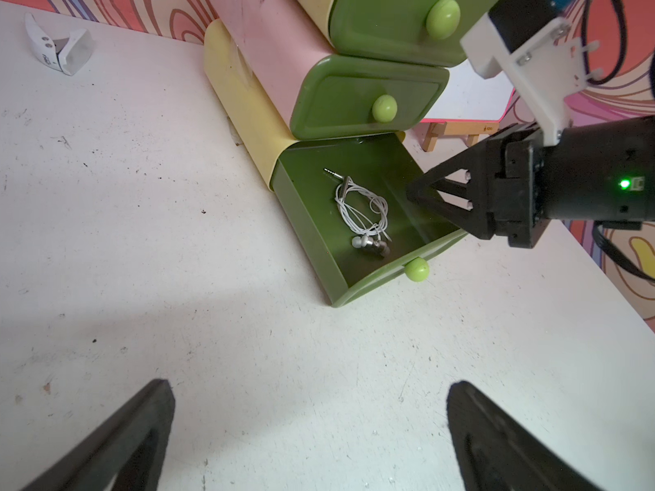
Please tell me the depth of the green drawer located at column 393, row 164 as seen from the camera. 394 millimeters.
Would you need to slide right to line up with the green drawer located at column 393, row 164? Yes.
